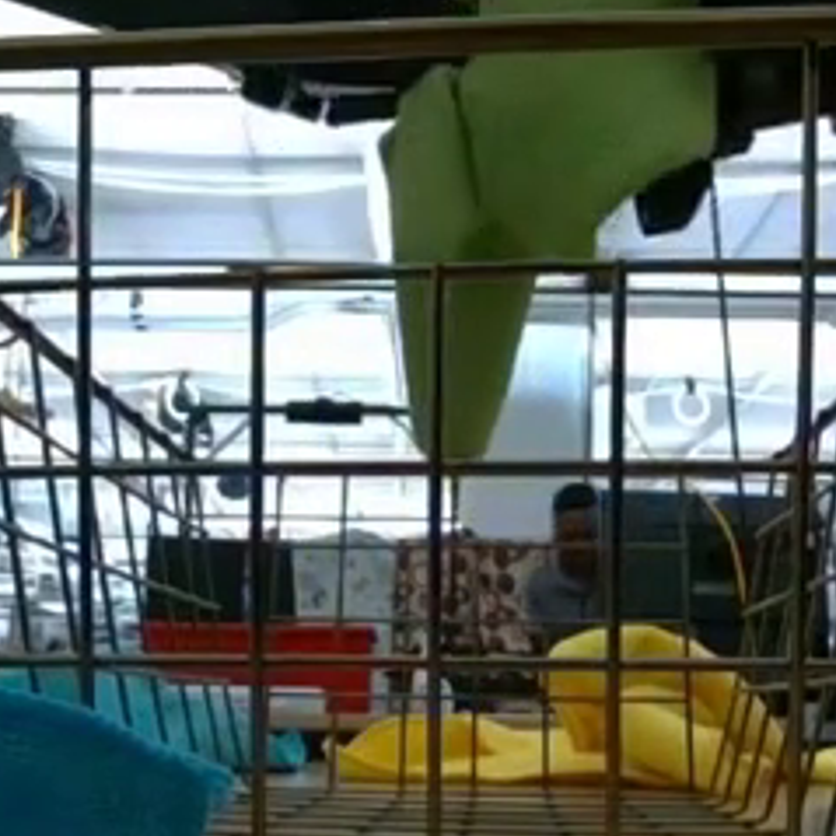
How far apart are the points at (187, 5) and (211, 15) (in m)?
0.070
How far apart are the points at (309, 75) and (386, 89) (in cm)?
3.2
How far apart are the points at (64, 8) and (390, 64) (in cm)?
12.1
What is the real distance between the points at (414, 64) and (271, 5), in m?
0.068
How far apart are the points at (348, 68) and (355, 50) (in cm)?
0.7
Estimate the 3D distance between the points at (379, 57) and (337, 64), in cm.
1.5
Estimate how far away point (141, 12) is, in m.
0.396
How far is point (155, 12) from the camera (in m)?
0.395
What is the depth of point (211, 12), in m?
0.332
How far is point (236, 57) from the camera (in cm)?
33.8
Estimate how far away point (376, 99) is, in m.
0.452
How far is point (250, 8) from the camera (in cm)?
33.0
